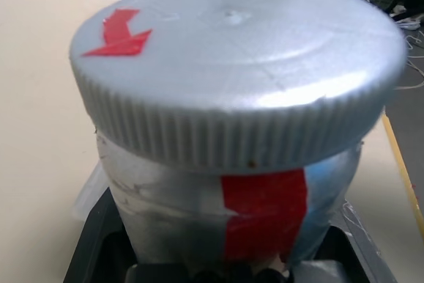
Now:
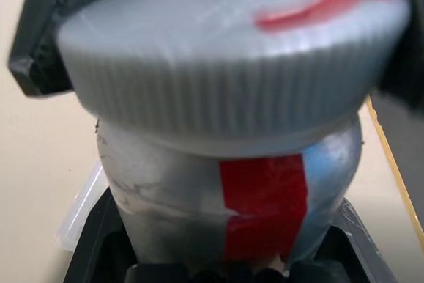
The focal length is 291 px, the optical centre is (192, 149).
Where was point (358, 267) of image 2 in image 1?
on the gripper
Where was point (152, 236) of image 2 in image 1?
on the gripper
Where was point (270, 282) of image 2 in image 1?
on the gripper
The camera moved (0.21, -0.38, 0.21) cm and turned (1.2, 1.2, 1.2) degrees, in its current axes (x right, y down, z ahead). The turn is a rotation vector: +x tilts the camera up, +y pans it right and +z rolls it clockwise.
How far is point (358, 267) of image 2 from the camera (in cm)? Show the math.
In image 1: it moves with the camera, so can't triangulate
Estimated depth ≈ 7.0 cm
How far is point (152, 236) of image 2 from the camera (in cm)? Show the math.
In image 1: it moves with the camera, so can't triangulate
Estimated depth ≈ 6.8 cm
